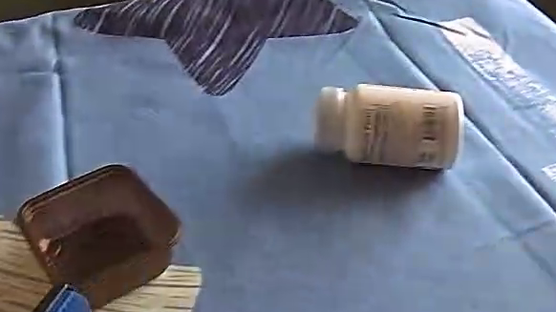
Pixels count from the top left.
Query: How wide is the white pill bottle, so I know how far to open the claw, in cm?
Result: 4.6 cm
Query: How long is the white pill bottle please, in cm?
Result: 8.4 cm
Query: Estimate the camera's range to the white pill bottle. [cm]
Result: 33.1 cm
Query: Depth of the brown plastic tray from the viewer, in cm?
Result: 29.9 cm
